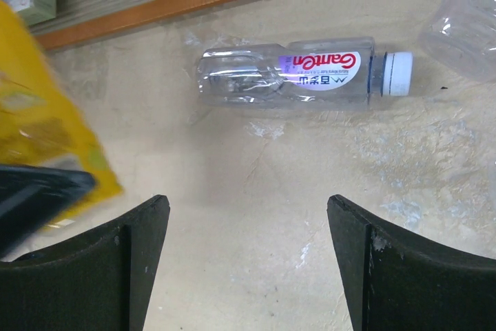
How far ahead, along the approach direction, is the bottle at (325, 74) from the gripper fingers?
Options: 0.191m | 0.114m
0.114m
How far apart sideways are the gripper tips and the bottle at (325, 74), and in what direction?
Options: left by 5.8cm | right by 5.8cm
right by 5.8cm
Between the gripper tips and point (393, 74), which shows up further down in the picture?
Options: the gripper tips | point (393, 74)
the gripper tips
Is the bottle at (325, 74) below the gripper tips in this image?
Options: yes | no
no
